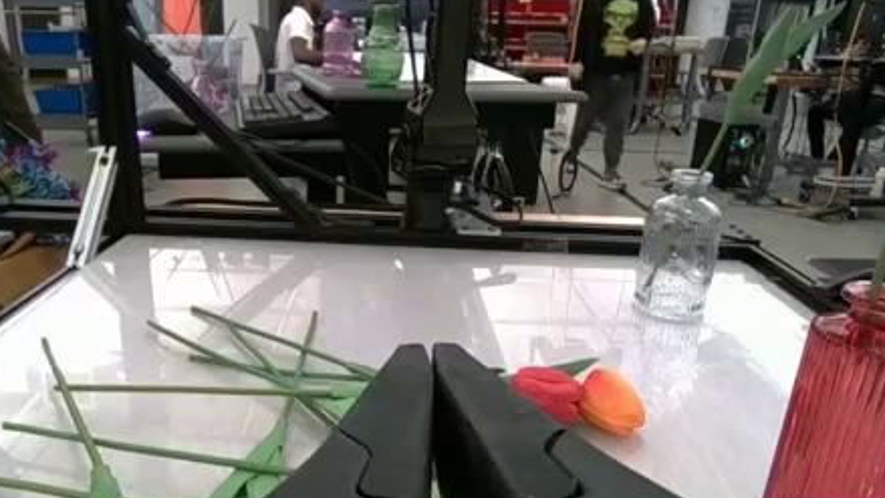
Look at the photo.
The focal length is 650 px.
Someone directly behind the camera, looking where it looks, wants to face the red vase. Should they turn right or left? -> right
If the hand sits mid-frame, which side of it, left or right, has more room to spare because of the red vase? -> left
